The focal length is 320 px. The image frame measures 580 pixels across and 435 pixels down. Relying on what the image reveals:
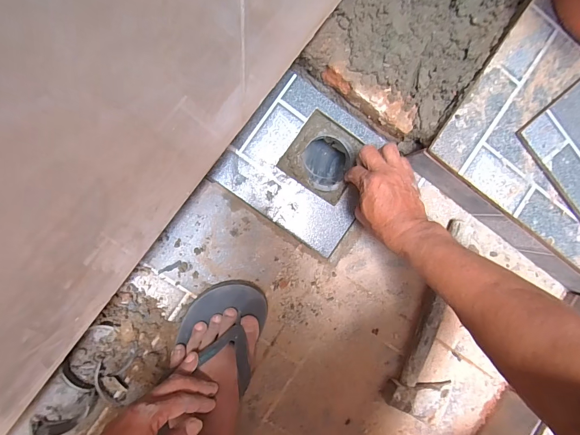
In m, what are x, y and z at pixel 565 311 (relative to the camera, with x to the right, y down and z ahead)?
(0.235, 0.081, 0.277)

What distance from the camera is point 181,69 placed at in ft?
1.53

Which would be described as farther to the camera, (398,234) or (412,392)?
(412,392)

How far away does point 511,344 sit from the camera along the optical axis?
290 millimetres

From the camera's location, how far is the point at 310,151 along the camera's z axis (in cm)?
59.6

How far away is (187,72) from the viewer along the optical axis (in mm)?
471

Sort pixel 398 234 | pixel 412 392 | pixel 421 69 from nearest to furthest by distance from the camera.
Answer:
pixel 398 234
pixel 421 69
pixel 412 392

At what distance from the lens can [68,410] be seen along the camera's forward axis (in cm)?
45.6

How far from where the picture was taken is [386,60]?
44.9 cm

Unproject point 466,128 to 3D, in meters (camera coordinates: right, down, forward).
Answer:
(0.241, -0.122, 0.443)

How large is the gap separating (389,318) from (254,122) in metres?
0.37

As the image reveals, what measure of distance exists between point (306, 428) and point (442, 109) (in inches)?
20.72

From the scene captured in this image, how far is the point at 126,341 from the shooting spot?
0.46 m

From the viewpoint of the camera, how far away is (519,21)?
456 millimetres

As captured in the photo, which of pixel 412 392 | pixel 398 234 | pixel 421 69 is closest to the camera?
pixel 398 234

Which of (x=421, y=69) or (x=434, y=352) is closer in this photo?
(x=421, y=69)

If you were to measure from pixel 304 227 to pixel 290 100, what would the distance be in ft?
0.64

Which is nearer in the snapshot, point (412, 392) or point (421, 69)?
point (421, 69)

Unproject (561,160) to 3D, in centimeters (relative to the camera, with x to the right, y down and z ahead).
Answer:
(37.4, -7.9, 44.7)

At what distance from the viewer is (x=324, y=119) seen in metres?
0.52

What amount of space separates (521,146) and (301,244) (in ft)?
1.11

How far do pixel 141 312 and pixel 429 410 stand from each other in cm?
47.0
